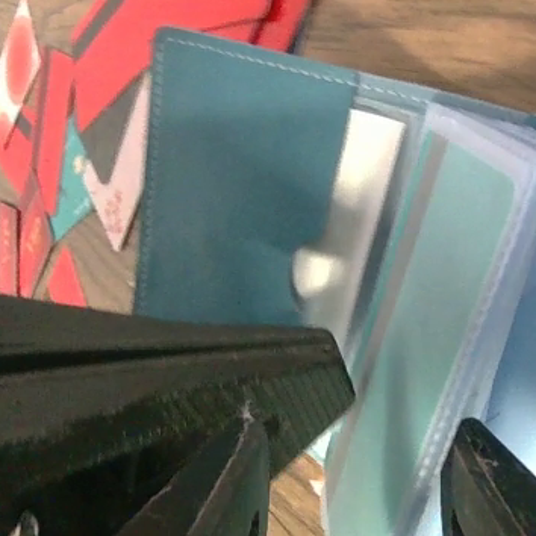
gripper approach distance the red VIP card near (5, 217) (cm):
28.0
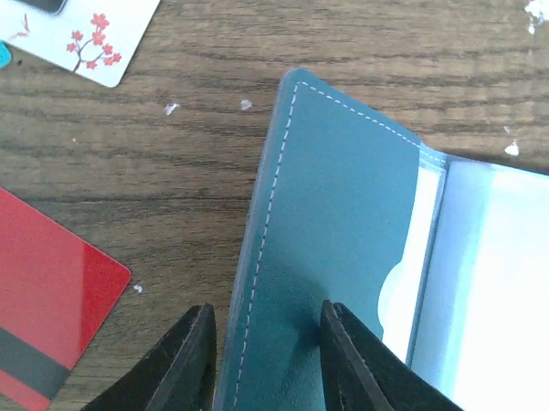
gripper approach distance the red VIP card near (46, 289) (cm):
2.2
